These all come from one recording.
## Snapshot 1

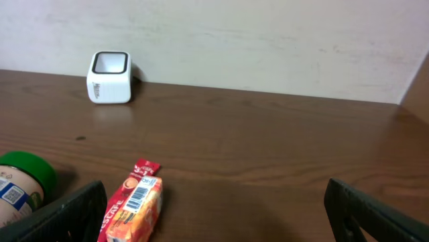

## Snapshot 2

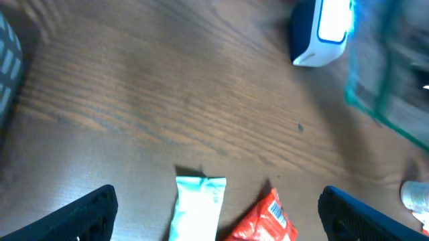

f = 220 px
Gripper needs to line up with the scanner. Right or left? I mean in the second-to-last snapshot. Left.
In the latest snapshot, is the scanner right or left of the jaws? Right.
